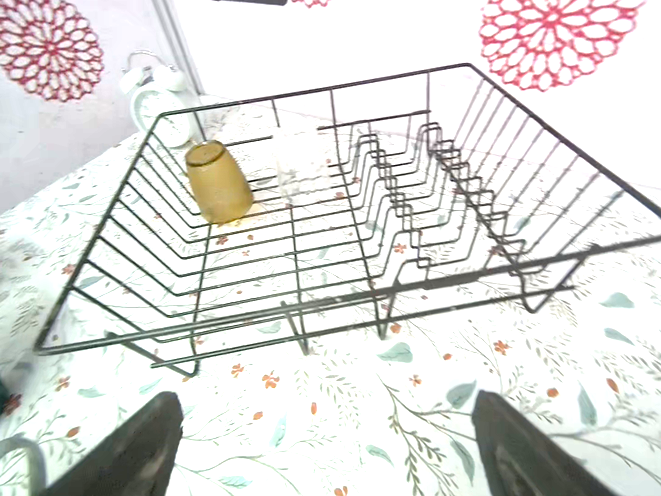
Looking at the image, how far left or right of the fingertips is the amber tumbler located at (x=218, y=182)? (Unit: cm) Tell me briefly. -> Maybe 13.7 centimeters to the left.
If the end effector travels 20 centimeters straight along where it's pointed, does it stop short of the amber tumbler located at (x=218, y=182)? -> Yes.
